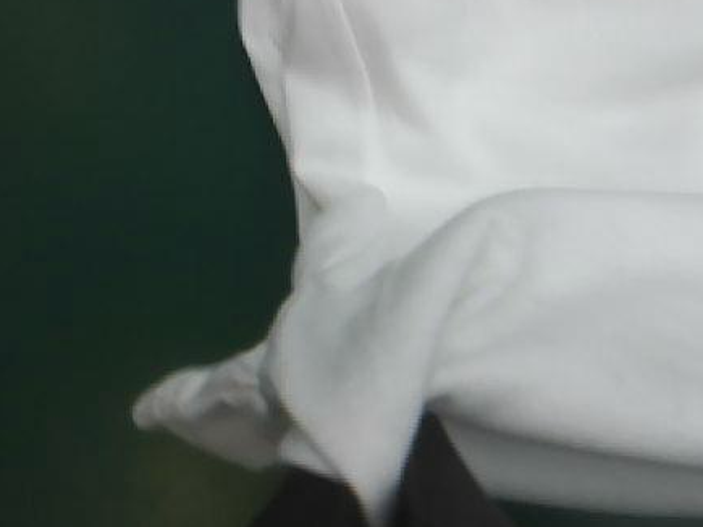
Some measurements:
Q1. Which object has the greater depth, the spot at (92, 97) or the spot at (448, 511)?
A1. the spot at (92, 97)

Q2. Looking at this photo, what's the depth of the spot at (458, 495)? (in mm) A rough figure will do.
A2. 89 millimeters

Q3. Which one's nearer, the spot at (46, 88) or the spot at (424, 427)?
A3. the spot at (424, 427)

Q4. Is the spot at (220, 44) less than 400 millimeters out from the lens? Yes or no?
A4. yes

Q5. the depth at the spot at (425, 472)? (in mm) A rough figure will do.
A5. 94 millimeters

